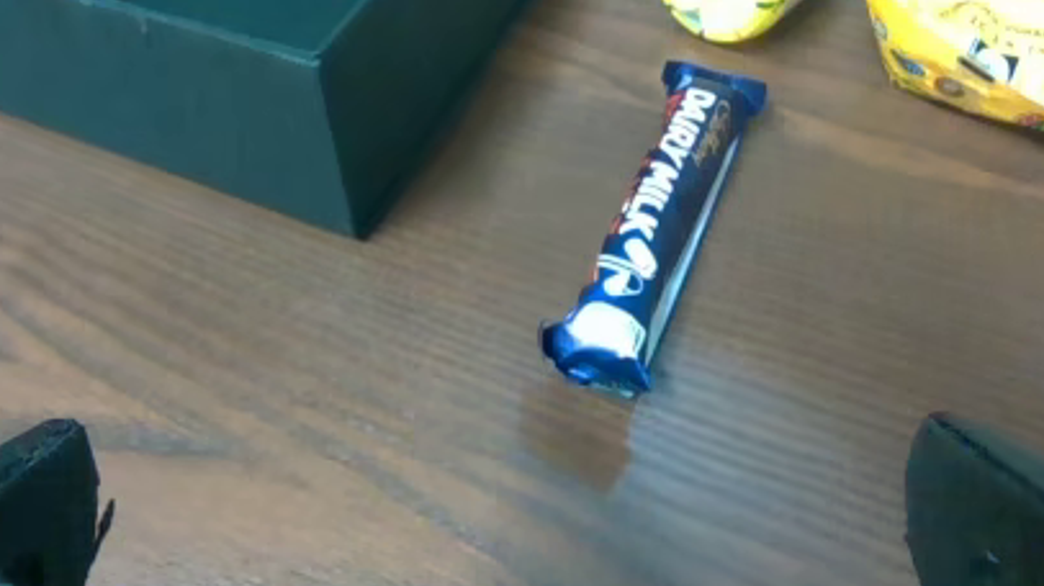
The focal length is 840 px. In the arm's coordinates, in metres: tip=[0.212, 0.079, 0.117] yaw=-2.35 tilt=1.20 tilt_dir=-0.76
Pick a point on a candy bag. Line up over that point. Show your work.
Candy bag: pixel (1001, 14)
Spot straight below the gripper: below the image
Gap right in the image ≈ 0.180 m
Gap up in the image ≈ 0.210 m
Image right, in the arm's axes = (cos(yaw), sin(yaw)) = (cos(-2.35), sin(-2.35)) = (-0.703, -0.711)
Image up, in the arm's axes = (-sin(yaw), cos(yaw)) = (0.711, -0.703)
Move = gap right × image right + gap up × image up = 0.180 × (-0.703, -0.711) + 0.210 × (0.711, -0.703) = (0.023, -0.276) m
Goal = tip + move = (0.212, 0.079) + (0.023, -0.276) = (0.235, -0.197) m
Length of the move = √(0.023² + (-0.276)²) = 0.277 m
Already lined up (within 0.02 m)? 0.277 ≥ 0.02, so no
